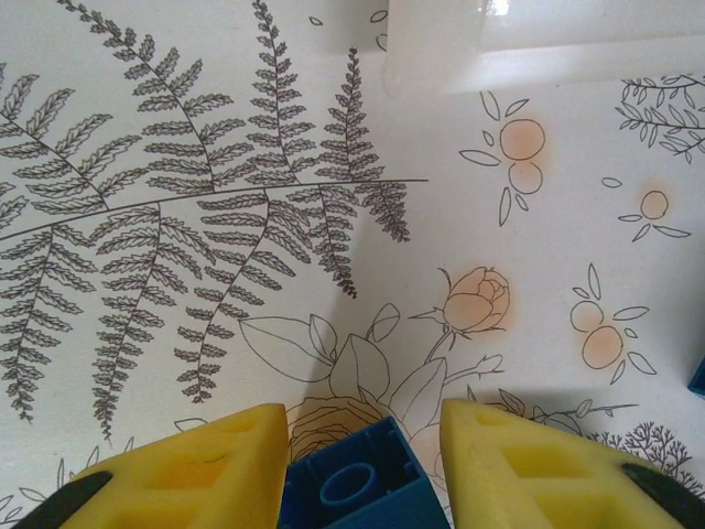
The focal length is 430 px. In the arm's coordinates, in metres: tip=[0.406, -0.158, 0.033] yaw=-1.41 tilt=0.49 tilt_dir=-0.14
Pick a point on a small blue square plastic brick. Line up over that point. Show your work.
Small blue square plastic brick: pixel (353, 485)
Where the gripper would land: (354, 401)
Gap right in the image ≈ -0.004 m
Gap up in the image ≈ -0.011 m
Image right, in the arm's axes = (cos(yaw), sin(yaw)) = (cos(-1.41), sin(-1.41)) = (0.160, -0.987)
Image up, in the arm's axes = (-sin(yaw), cos(yaw)) = (0.987, 0.160)
Move = gap right * image right + gap up * image up = -0.004 * (0.160, -0.987) + (-0.011) * (0.987, 0.160) = (-0.011, 0.002) m
Goal = tip + move = (0.406, -0.158) + (-0.011, 0.002) = (0.395, -0.156) m
Distance to move = sqrt((-0.011)^2 + 0.002^2) = 0.011 m
Lined up before moving (within 0.02 m)? 0.011 < 0.02, so yes
